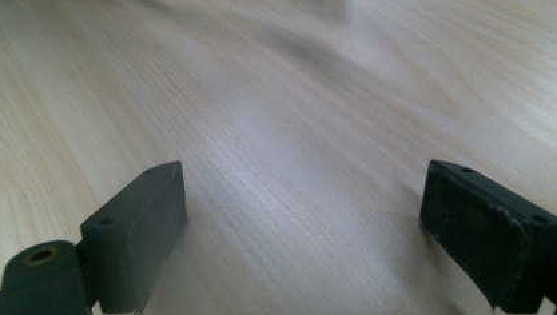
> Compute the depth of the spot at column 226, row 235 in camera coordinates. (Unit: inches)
approximately 3.9 inches
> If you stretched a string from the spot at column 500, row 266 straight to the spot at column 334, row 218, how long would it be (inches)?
approximately 1.9 inches
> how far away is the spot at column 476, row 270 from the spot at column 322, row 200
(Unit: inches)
approximately 1.9 inches
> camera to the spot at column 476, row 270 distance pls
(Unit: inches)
approximately 2.7 inches
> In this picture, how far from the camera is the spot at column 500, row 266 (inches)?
approximately 2.5 inches
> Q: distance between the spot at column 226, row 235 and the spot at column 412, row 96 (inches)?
approximately 3.9 inches
